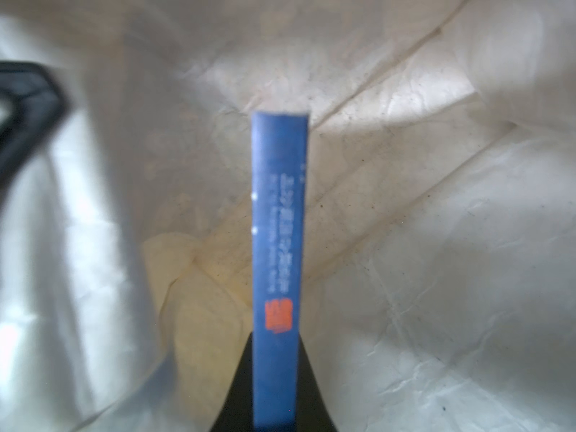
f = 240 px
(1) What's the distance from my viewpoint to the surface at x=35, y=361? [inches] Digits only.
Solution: 2.3
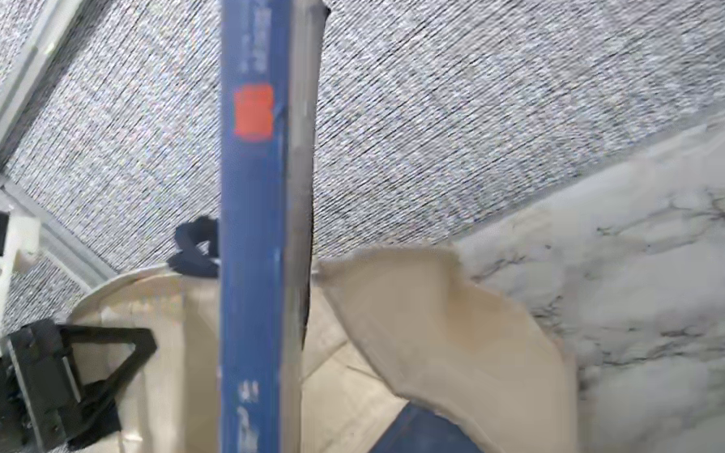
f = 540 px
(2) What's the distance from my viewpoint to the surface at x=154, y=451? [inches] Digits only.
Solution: 13.0
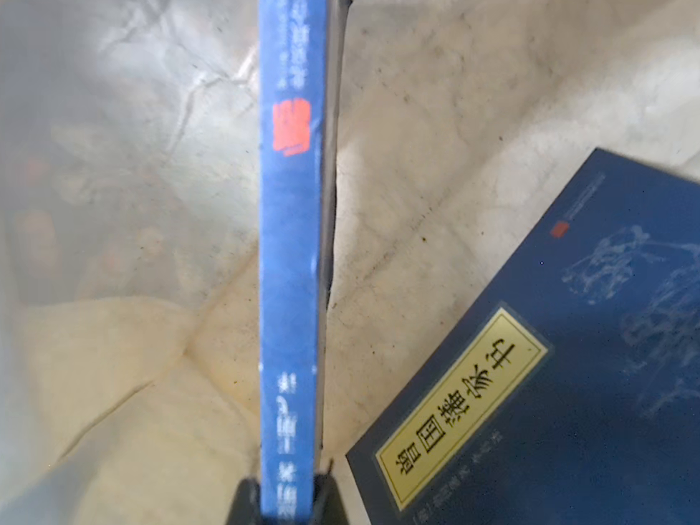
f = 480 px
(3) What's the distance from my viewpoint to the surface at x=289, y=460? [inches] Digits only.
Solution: 3.1
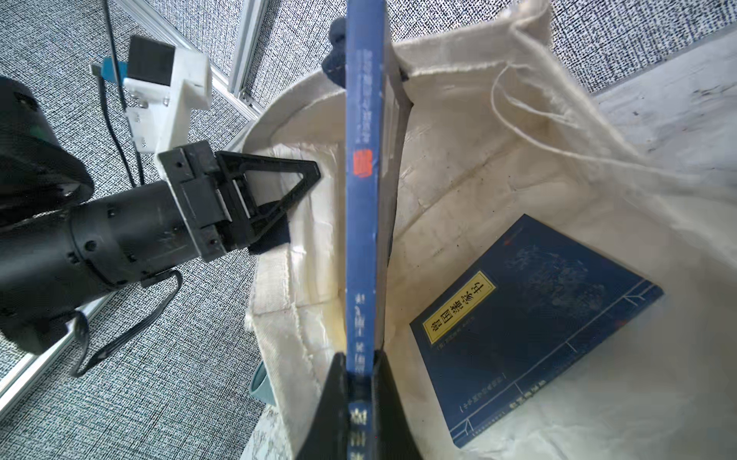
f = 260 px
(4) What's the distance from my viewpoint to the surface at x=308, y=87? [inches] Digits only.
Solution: 7.0
